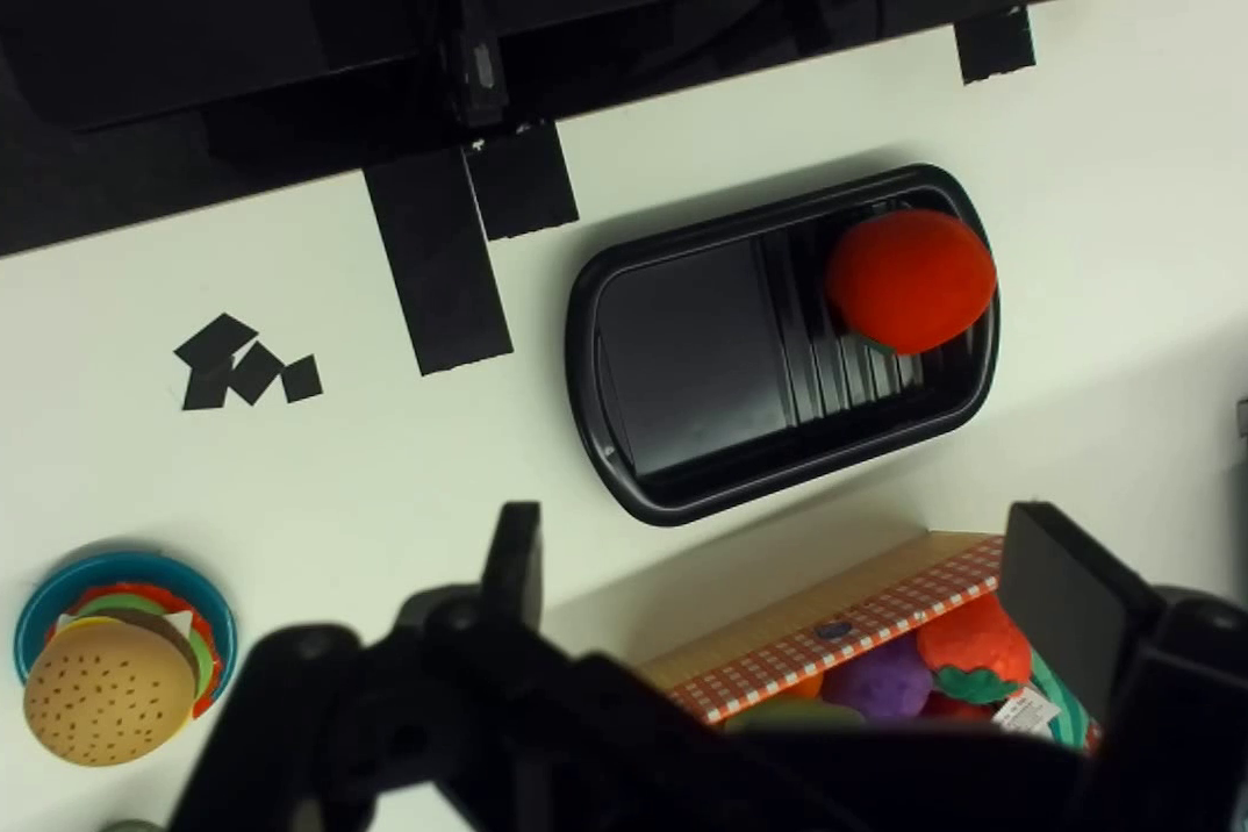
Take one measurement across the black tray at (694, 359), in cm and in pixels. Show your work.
Physical span ≈ 15.6 cm
Opposite edges: (747, 210), (820, 476)
Span in pixels = sqrt((820 - 747)^2 + (476 - 210)^2) = 276 px
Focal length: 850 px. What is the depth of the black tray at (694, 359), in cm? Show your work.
Distance = focal length * physical span / span in pixels = 850 * 15.6 / 276 = 48.0 cm
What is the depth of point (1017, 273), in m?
0.529
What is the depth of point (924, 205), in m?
0.480
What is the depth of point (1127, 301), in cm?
55.5
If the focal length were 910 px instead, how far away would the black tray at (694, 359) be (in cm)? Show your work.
Distance = focal length * physical span / span in pixels = 910 * 15.6 / 276 = 51.4 cm
